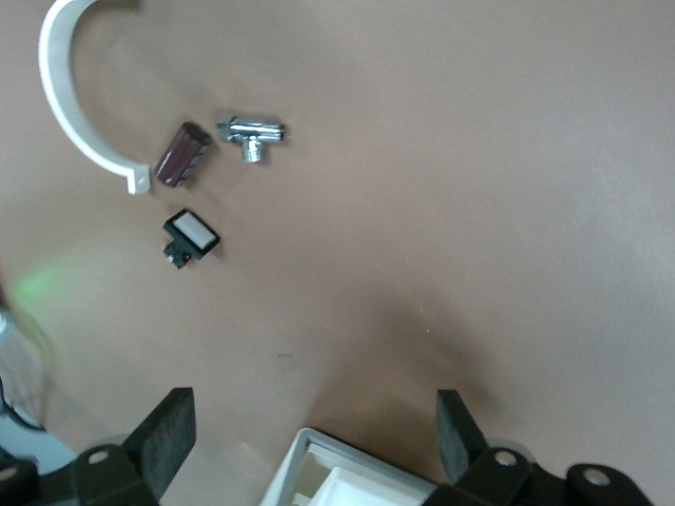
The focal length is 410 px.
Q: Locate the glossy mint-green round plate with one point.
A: no glossy mint-green round plate visible
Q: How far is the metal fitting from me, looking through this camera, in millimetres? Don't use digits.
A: three hundred sixty-one millimetres
